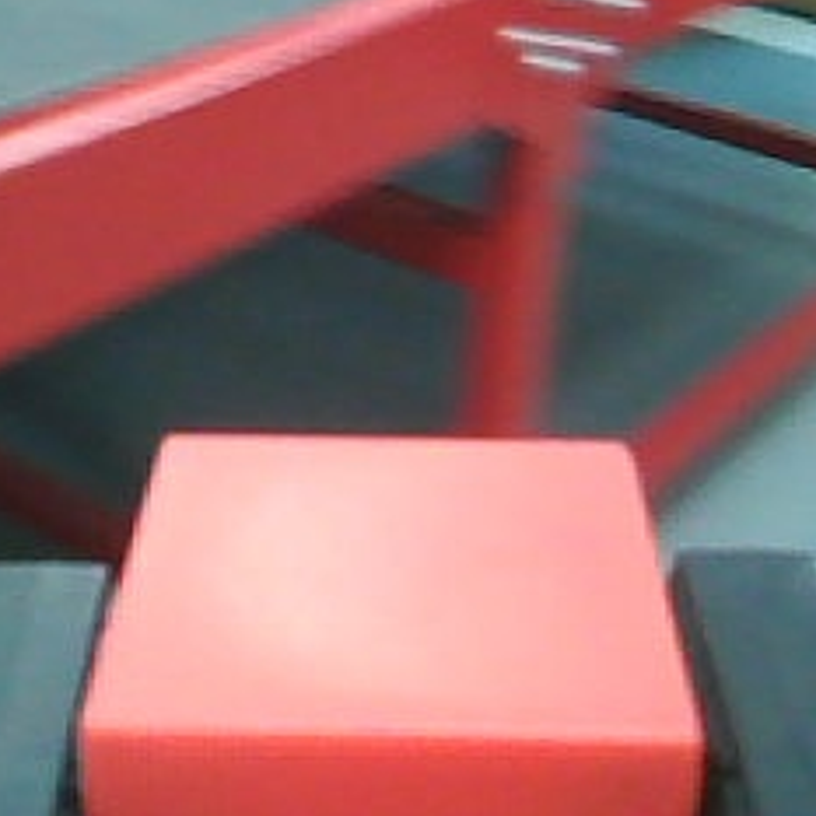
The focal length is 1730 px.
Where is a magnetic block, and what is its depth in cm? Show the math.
Position in the image: (390, 716)
Opposite edges: (85, 768), (698, 768)
Size in pixels = 698 - 85 = 613 px
Actual size ≈ 3.3 cm
Depth = focal length · actual size / size in pixels = 1730 · 3.3 / 613 = 9.3 cm
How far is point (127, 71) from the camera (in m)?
0.842
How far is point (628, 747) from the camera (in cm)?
9.5
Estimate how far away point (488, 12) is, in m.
1.017
